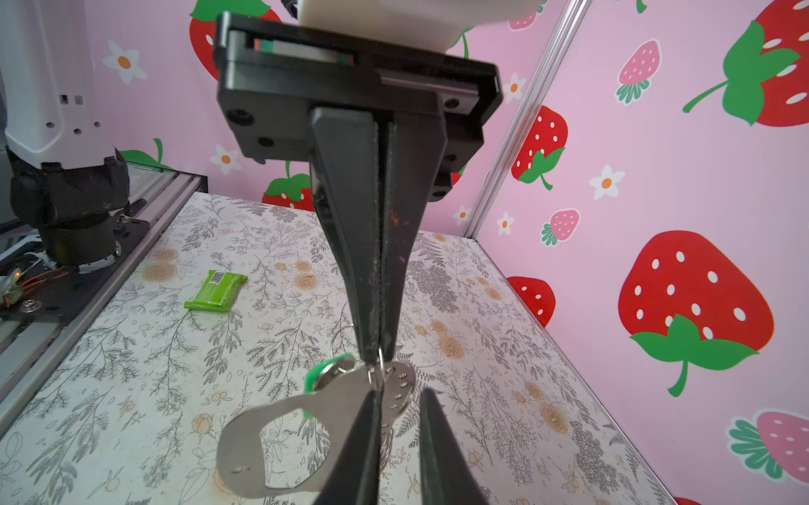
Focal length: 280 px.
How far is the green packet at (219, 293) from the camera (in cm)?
39.2
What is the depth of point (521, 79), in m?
0.705
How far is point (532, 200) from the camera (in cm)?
70.8
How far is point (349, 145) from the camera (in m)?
0.087
